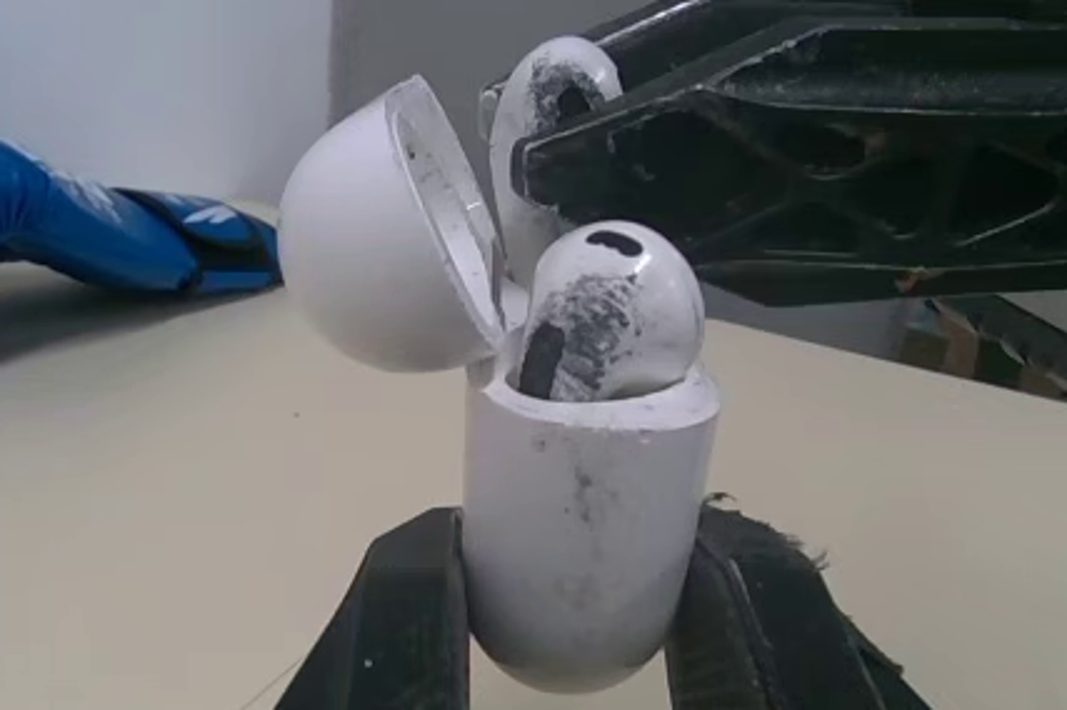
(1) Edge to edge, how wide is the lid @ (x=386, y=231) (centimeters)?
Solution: 1.8 centimeters.
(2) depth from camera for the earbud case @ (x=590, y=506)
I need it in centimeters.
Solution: 7.3 centimeters.
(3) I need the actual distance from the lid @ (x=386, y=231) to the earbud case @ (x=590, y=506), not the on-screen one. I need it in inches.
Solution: 1.0 inches.
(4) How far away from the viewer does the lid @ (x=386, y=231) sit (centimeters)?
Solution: 7.4 centimeters.
